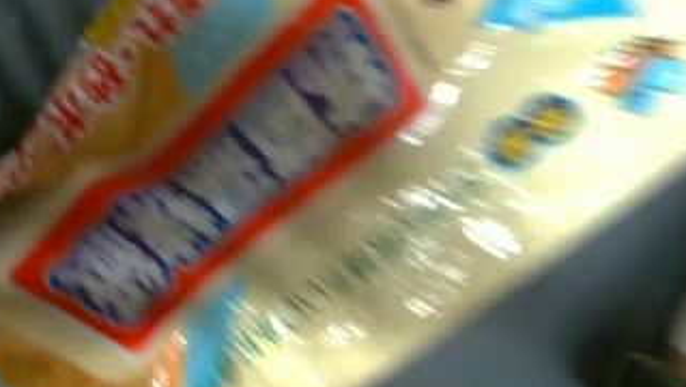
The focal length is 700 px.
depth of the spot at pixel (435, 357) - 19 cm
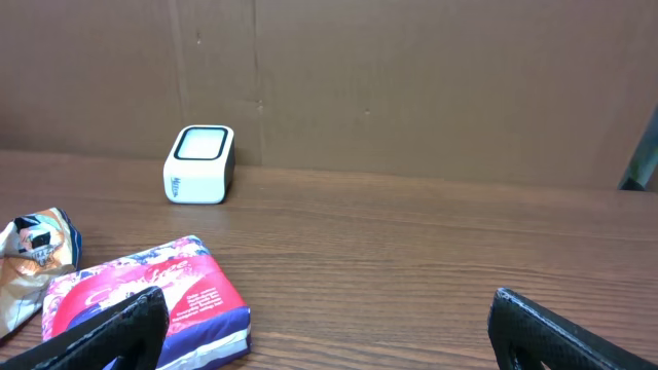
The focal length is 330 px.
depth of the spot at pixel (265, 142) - 64 cm
